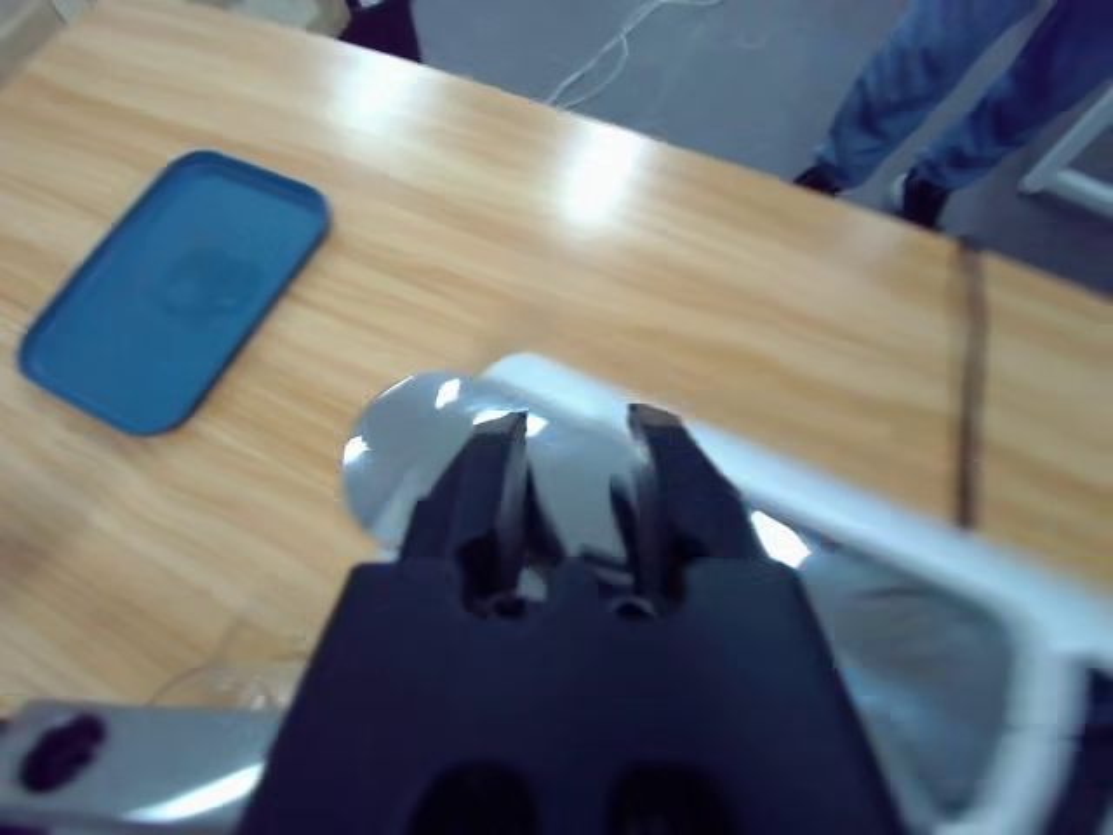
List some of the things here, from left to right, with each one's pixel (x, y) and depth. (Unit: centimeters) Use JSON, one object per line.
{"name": "blue plastic tray", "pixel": [164, 303], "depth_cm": 39.9}
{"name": "clear plastic object", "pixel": [258, 663], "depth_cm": 31.8}

